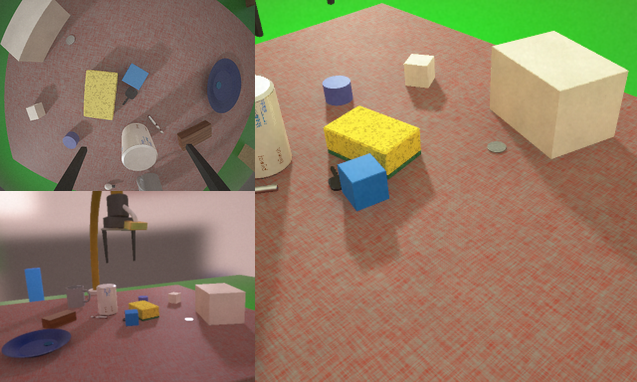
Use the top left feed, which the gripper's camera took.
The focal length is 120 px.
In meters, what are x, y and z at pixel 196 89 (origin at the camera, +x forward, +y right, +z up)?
(0.307, 0.197, 0.018)

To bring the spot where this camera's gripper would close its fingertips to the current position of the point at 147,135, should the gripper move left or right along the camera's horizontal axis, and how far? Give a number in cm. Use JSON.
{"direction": "right", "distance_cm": 3.4}

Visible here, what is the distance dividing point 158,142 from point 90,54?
0.305 meters

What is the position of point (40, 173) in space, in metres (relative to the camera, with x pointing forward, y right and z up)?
(0.360, -0.382, -0.341)

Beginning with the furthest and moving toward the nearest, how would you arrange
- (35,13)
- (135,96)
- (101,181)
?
(101,181)
(135,96)
(35,13)

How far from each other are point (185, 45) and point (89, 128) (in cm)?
34.7

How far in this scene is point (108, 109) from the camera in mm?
267

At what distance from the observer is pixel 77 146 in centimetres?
33.0

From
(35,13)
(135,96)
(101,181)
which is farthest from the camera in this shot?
(101,181)

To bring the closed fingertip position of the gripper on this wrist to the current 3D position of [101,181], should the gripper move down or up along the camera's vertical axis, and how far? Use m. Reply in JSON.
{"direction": "down", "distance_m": 0.262}

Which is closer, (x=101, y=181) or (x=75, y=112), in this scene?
(x=75, y=112)

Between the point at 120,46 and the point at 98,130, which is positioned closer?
the point at 120,46

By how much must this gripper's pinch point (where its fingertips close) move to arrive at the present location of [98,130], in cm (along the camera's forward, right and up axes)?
(21.0, -8.9, -4.3)

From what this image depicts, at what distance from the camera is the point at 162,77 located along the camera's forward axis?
29.8 centimetres

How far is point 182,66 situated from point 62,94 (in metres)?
0.330

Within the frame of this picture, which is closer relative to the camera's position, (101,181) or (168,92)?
(168,92)

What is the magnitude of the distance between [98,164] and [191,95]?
1.173 ft

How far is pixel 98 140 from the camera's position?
327mm

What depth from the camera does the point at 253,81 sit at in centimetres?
31.1

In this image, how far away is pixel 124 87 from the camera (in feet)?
0.984

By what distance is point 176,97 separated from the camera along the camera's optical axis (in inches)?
12.19

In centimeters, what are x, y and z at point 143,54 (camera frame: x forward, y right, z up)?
(28.5, 4.0, 10.0)

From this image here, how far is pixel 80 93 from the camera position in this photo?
299 millimetres

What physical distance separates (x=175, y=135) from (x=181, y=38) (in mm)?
279

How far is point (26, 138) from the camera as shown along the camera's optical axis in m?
0.323

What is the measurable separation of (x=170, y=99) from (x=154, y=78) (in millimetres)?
71

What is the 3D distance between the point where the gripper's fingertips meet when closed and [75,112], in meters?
0.249
